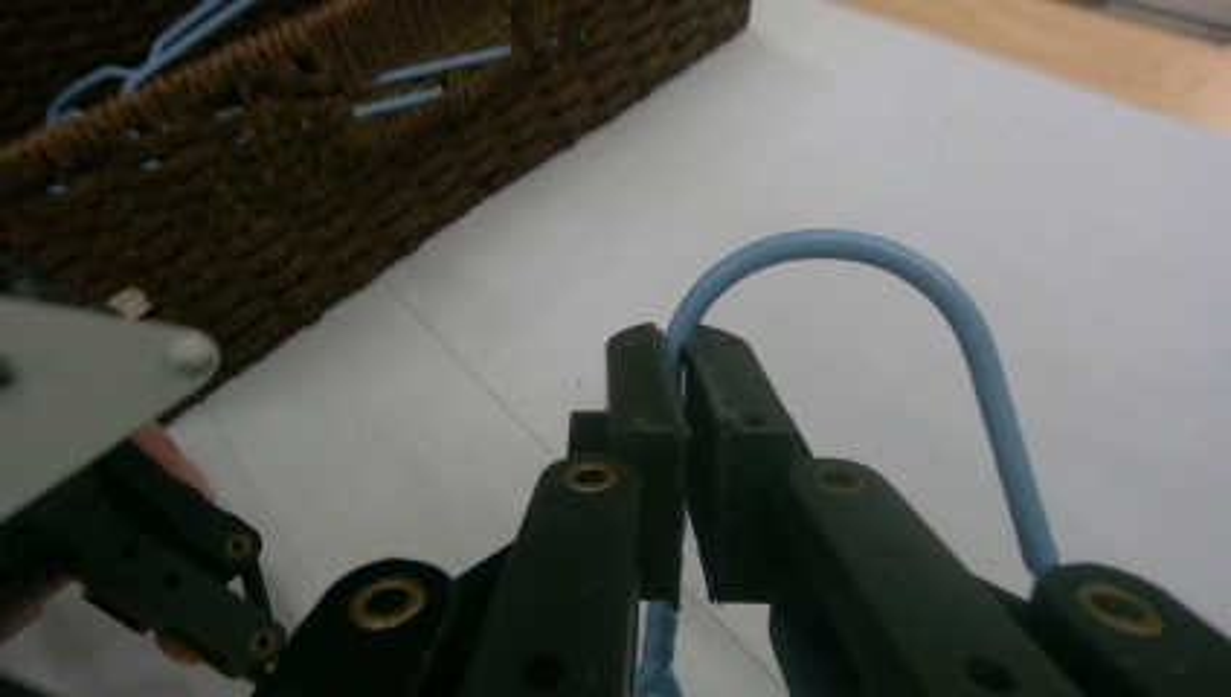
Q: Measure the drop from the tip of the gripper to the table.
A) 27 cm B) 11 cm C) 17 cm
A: B) 11 cm
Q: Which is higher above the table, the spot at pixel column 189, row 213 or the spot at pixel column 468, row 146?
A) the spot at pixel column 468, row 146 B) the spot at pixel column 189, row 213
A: B) the spot at pixel column 189, row 213
